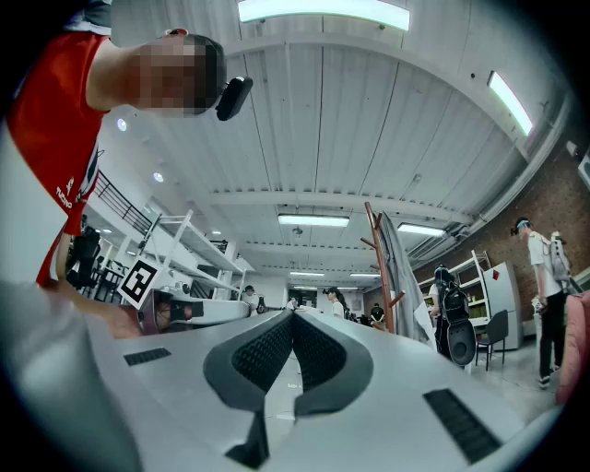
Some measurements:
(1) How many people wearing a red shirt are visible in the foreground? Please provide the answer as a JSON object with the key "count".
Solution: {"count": 1}
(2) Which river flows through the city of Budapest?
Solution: The Danube flows through the city of Budapest.
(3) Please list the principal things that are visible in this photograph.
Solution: The photograph shows several people, a black-and-white square marker, shelving, a wooden stand with grey fabric, a chair, ceiling lights and the dark jaws of a gripper.
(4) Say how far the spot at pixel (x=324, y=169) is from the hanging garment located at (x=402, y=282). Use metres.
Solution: 1.7m
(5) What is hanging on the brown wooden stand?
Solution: A grey piece of fabric
